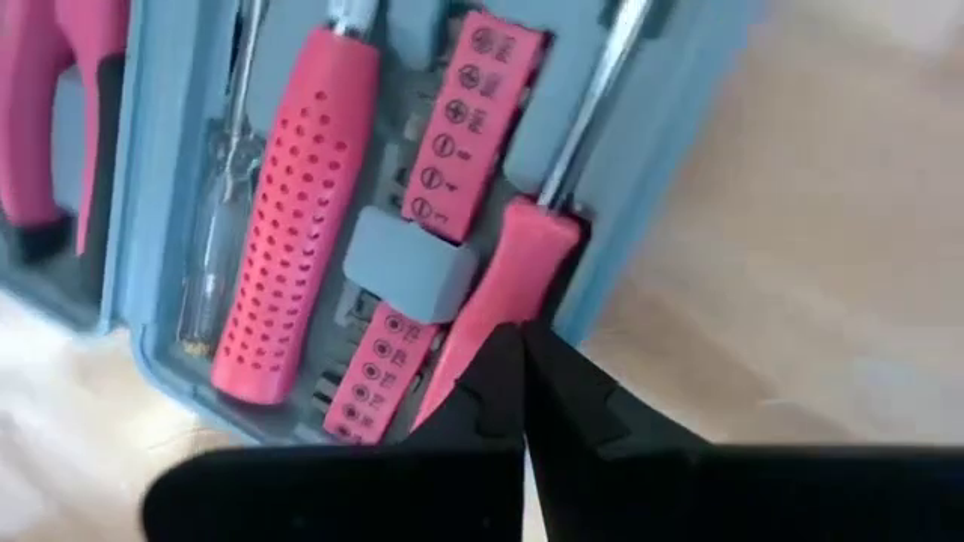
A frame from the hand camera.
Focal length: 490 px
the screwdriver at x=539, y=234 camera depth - 9.9 cm.
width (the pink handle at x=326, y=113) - 1.9 cm.
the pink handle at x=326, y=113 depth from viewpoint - 10.4 cm.
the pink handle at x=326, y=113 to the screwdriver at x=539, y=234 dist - 5.2 cm.
